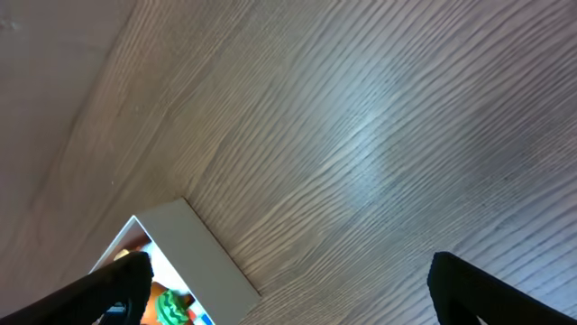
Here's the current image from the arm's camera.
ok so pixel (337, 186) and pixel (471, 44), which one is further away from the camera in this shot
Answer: Pixel (337, 186).
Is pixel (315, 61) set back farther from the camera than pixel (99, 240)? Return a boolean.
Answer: False
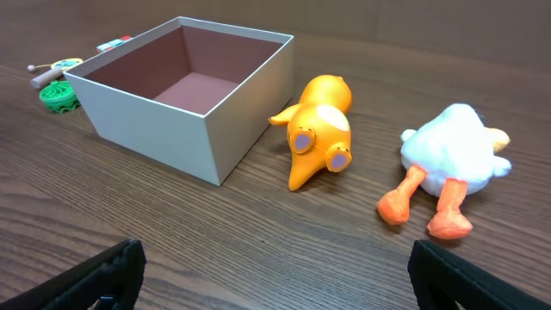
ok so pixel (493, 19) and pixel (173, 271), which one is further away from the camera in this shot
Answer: Pixel (493, 19).
